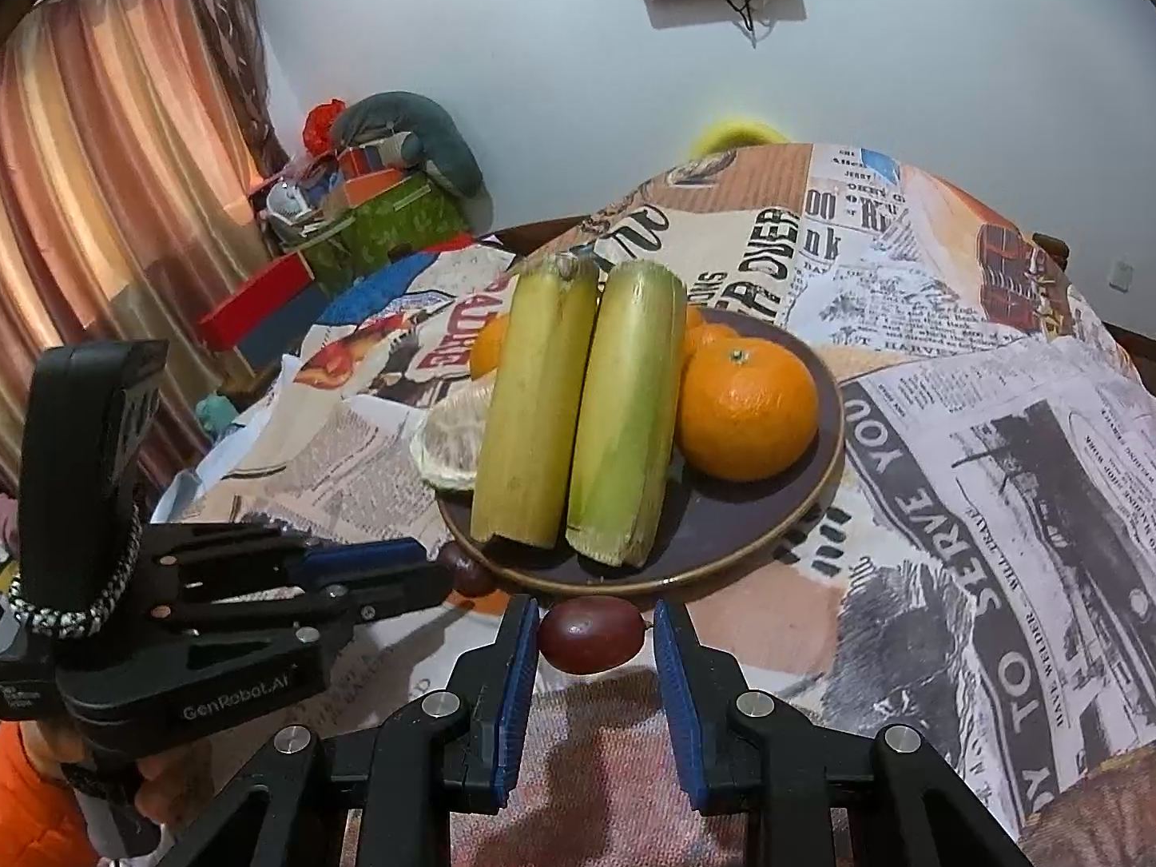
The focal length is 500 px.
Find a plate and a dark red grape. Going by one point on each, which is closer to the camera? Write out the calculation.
Plate: pixel (813, 475), depth ≈ 17.4 cm
Dark red grape: pixel (589, 636), depth ≈ 11.4 cm
Compare the depths: 11.4 < 17.4
Closer: dark red grape
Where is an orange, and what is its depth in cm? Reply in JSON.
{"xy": [745, 411], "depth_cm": 16.9}
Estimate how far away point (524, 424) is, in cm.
16.8
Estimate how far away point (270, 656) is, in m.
0.102
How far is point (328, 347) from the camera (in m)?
0.425
